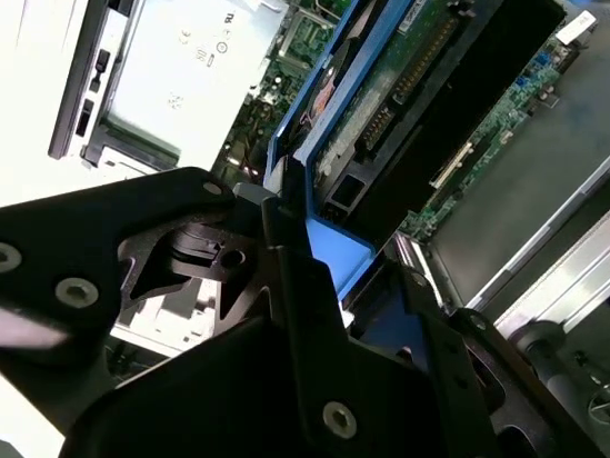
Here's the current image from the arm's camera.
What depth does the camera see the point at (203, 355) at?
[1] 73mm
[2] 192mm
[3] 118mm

[1]

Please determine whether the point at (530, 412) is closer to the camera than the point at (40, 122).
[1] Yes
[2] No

[1]

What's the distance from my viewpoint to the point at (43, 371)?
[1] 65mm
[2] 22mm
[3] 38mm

[1]

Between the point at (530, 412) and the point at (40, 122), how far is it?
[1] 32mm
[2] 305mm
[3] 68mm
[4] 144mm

[2]

